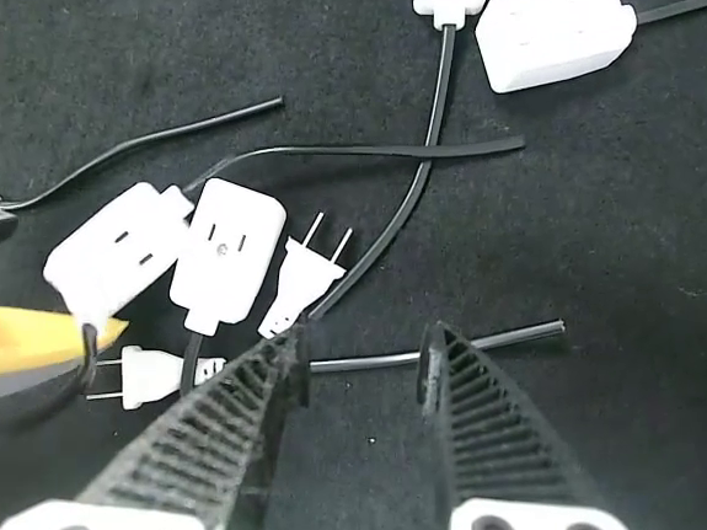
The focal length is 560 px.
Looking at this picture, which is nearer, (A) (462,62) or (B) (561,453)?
(B) (561,453)

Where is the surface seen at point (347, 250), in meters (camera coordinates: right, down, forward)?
(-0.002, -0.006, 0.217)

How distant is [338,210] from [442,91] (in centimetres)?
6.1

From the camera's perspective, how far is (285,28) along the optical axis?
0.23m

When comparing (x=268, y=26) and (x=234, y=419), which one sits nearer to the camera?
(x=234, y=419)

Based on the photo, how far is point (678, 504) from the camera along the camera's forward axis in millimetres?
198

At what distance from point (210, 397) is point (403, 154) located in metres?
0.14

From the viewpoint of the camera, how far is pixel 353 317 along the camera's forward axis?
0.703 ft

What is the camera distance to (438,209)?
21.5 cm

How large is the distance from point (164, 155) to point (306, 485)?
141 mm

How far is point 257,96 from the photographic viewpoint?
225 mm

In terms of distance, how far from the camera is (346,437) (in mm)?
211

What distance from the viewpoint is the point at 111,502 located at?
0.08 metres

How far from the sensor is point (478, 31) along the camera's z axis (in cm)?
21.5

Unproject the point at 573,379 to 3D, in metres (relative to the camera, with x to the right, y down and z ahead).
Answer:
(0.080, 0.042, 0.205)

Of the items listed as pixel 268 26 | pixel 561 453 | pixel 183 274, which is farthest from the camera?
pixel 268 26

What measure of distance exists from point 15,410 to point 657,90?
0.28 m
